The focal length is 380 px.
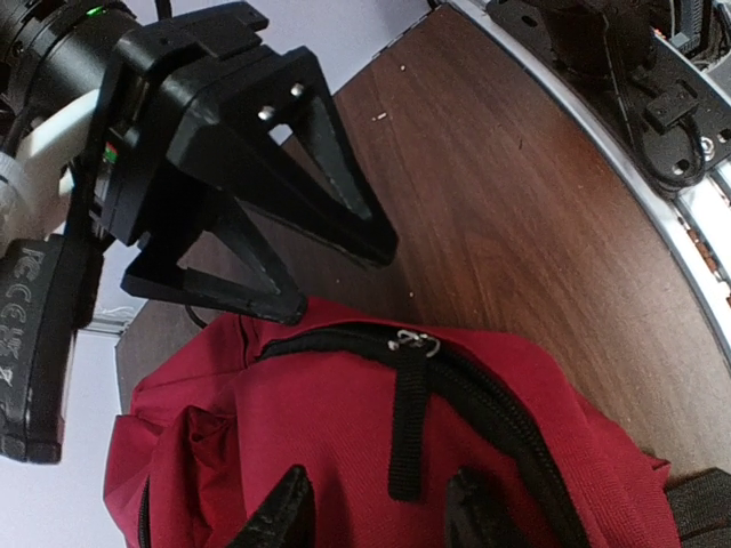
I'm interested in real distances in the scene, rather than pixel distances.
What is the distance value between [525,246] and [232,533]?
0.715 ft

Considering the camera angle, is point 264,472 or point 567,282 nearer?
point 264,472

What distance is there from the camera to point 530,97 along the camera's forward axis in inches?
8.43

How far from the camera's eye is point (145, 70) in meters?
0.07

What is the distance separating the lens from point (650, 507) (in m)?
0.09

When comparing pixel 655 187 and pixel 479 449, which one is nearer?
pixel 479 449

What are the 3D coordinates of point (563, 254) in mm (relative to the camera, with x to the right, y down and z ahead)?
(102, -17, 191)

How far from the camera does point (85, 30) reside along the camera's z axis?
78 mm

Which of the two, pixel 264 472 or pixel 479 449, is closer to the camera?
pixel 479 449

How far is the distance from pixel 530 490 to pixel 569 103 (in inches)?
8.56

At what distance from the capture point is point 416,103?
267mm

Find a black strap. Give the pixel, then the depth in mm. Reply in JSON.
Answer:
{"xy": [406, 422], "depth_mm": 95}

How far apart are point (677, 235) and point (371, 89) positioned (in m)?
0.26

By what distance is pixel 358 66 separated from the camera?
0.37 m

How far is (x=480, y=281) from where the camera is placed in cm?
21.8

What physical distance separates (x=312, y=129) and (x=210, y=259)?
31.7cm

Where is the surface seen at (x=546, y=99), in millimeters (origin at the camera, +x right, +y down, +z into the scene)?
(108, -118, 207)

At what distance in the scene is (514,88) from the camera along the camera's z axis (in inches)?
8.71
